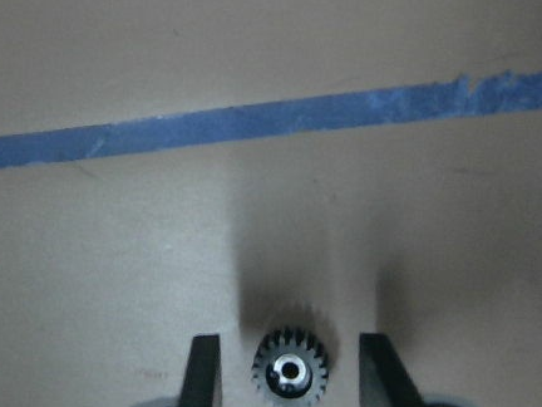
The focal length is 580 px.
Q1. How much reach is still needed along the approach axis to get level with the small black toothed bearing gear (centimetres)?
A1. 0.6 cm

